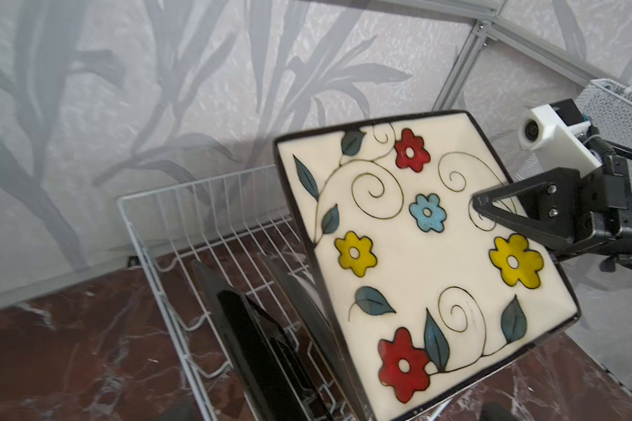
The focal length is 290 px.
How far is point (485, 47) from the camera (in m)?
0.662
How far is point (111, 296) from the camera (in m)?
0.438
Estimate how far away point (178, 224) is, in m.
0.523
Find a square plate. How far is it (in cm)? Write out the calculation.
Position in the image: (445, 295)
Opposite edges: (343, 125), (483, 377)
Span in the image = sqrt((483 - 343)**2 + (377 - 125)**2) = 288 px
Actual span ~ 21.2 cm
Depth = focal length * actual span / span in the image = 290 * 21.2 / 288 = 21.3 cm
